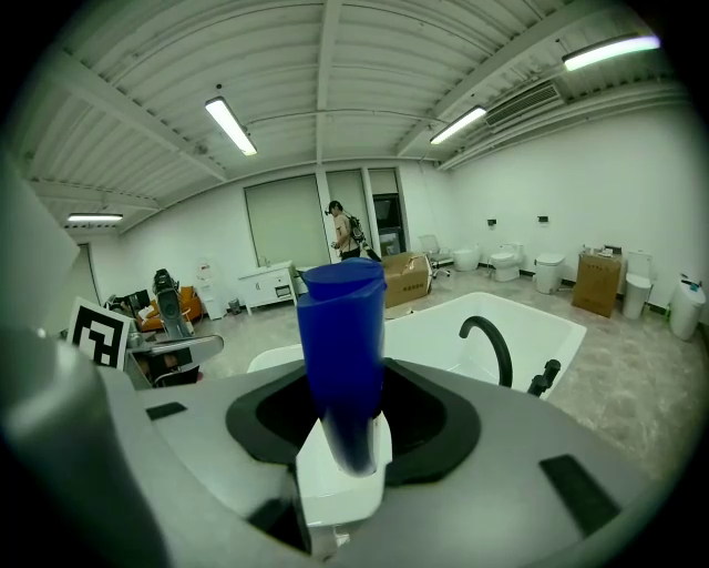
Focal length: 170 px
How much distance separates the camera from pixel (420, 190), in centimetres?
I'd estimate 351.4 centimetres.
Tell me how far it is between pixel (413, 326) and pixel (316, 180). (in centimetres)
roughly 348.7 centimetres
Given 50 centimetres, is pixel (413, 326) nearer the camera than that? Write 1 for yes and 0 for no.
0
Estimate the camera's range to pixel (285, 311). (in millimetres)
Its depth is about 2836 millimetres.
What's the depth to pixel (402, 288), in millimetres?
The depth is 2289 millimetres.
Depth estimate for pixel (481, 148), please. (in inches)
Roughly 85.6 inches from the viewpoint.
